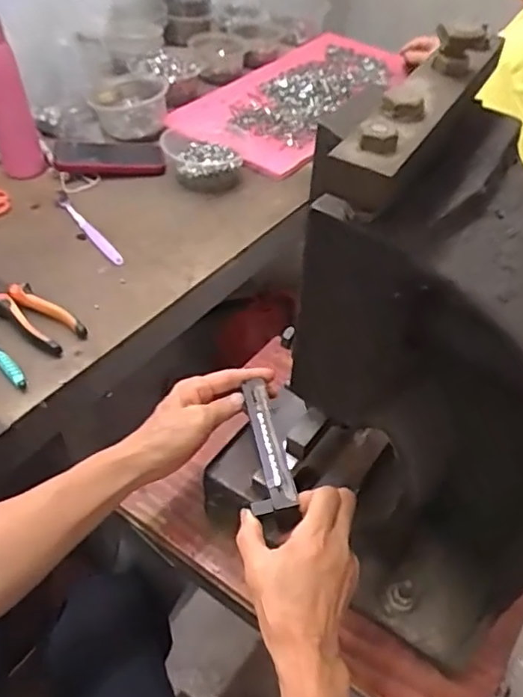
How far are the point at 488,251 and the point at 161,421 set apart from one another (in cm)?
30.6

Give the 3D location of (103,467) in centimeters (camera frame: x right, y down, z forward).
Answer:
(-13.1, 9.9, 48.7)

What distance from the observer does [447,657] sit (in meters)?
0.48

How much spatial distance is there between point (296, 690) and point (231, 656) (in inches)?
31.47

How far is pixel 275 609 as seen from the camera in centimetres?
38.0

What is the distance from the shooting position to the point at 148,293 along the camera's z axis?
29.80 inches

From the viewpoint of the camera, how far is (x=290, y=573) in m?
0.39

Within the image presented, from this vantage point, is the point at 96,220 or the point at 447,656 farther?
the point at 96,220

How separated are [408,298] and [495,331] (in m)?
0.05

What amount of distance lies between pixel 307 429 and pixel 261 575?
13.1cm

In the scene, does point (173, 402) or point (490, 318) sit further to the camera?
point (173, 402)

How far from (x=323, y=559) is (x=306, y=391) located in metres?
0.12

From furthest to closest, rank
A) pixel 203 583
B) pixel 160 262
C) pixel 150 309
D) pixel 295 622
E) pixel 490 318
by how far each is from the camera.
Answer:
pixel 160 262
pixel 150 309
pixel 203 583
pixel 295 622
pixel 490 318

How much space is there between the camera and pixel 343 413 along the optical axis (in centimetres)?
39.7

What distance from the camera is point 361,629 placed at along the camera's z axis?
0.52m

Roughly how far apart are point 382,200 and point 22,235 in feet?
2.21

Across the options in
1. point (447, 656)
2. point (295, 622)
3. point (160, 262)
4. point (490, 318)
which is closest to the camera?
point (490, 318)

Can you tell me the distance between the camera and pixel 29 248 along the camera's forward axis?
80.2 cm

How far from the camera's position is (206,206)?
91.1 cm

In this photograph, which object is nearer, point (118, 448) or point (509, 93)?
point (118, 448)

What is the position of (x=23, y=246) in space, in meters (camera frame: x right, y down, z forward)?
(-0.316, -0.134, 0.806)

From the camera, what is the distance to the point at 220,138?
99.7 centimetres

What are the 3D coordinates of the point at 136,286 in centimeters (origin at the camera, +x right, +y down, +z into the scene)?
(-16.0, -7.9, 76.8)
